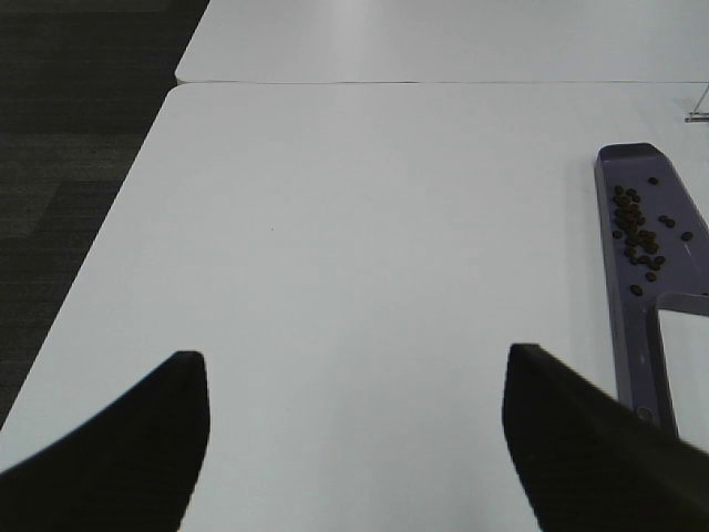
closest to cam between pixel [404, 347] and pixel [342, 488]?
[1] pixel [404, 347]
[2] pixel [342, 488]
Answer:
2
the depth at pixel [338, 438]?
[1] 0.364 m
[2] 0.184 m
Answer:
1
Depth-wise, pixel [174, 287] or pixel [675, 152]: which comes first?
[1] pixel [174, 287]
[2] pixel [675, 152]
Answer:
1
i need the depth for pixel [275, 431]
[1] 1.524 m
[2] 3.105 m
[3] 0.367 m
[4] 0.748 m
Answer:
3
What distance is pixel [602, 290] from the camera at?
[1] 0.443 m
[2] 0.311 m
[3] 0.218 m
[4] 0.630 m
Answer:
1
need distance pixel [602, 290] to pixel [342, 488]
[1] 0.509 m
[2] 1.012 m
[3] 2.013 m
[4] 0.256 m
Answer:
4
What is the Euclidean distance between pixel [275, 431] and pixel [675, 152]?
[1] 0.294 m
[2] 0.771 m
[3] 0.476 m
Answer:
3
